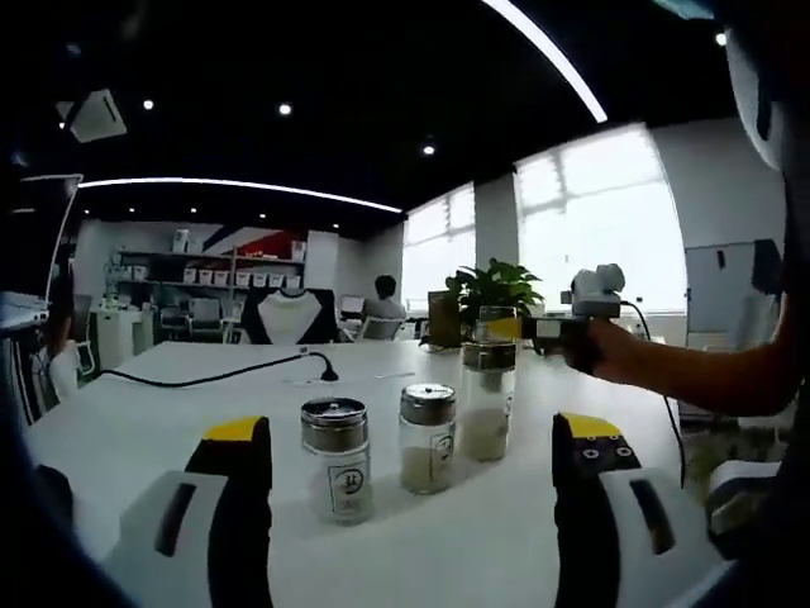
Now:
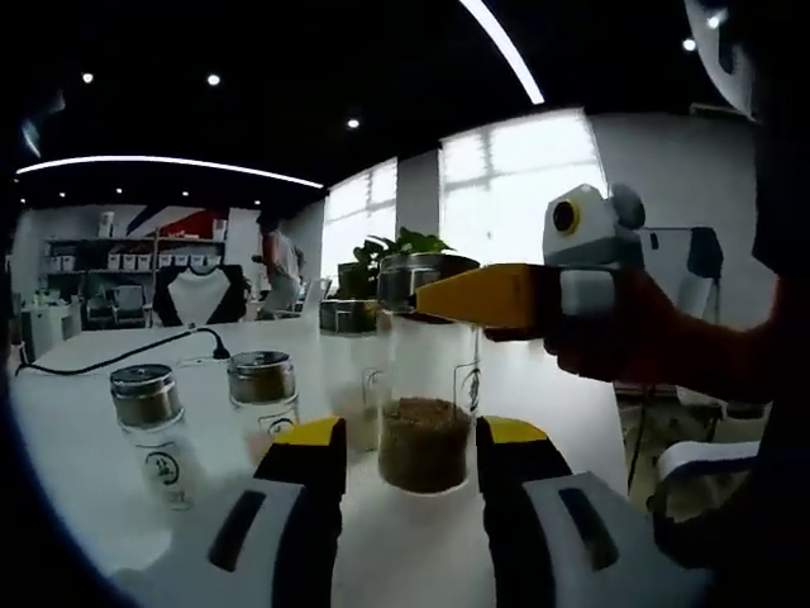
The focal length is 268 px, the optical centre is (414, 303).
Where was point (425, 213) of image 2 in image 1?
[504, 237]
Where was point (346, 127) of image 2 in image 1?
[420, 153]
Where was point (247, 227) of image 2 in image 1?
[326, 249]
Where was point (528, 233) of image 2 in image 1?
[603, 254]
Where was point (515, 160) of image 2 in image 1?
[587, 181]
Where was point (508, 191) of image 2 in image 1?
[582, 213]
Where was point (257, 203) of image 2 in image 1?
[336, 226]
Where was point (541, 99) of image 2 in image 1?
[605, 117]
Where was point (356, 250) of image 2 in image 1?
[448, 279]
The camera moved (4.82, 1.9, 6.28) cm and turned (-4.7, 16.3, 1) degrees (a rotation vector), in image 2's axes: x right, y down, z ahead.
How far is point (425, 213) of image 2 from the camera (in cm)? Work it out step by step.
Same point in image 1: (504, 237)
Lens distortion: small
With the camera's turn undone = (504, 237) rotated by (4.7, -16.3, -1) degrees = (424, 216)
Parallax in y = 216 - 213 = 3 px, too small to triangulate
Depth by eye: about 285.7 cm
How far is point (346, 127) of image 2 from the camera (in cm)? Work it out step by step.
Same point in image 1: (420, 153)
Lens distortion: too large to triangulate
Depth by eye: about 274.2 cm
